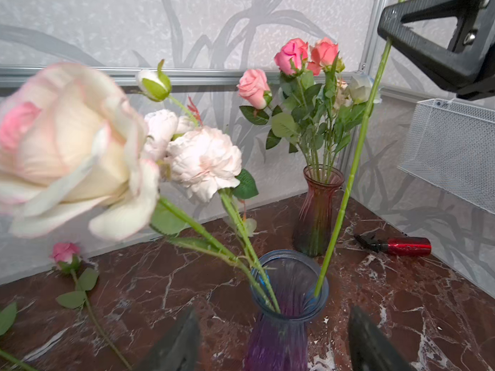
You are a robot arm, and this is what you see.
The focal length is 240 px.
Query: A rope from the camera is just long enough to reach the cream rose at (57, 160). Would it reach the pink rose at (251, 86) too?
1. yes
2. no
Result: 2. no
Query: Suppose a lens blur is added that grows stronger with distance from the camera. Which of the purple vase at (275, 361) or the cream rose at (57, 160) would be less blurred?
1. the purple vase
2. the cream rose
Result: 2. the cream rose
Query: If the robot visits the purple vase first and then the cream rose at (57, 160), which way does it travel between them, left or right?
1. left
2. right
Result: 1. left
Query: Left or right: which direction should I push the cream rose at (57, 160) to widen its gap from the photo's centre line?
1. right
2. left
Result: 2. left
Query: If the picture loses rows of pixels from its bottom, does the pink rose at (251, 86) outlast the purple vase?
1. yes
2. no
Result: 1. yes
